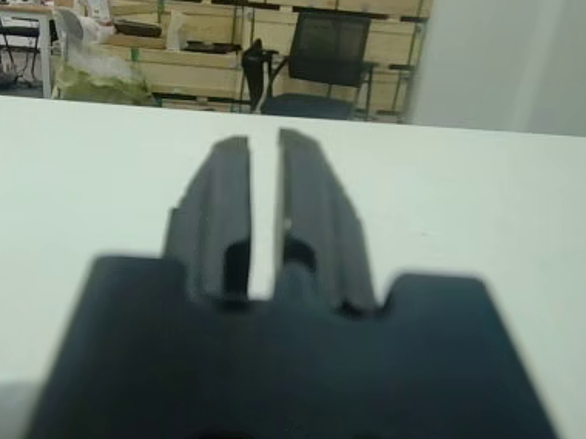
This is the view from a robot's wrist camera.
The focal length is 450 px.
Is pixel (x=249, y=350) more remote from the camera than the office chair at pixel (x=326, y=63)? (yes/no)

no

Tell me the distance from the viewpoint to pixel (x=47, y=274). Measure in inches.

about 9.9 inches

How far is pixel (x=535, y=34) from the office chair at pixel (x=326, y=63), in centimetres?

about 112.9 centimetres

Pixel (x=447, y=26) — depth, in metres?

about 2.632 metres

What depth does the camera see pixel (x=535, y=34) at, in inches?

about 97.8 inches

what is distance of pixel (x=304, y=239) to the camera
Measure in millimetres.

about 75 millimetres

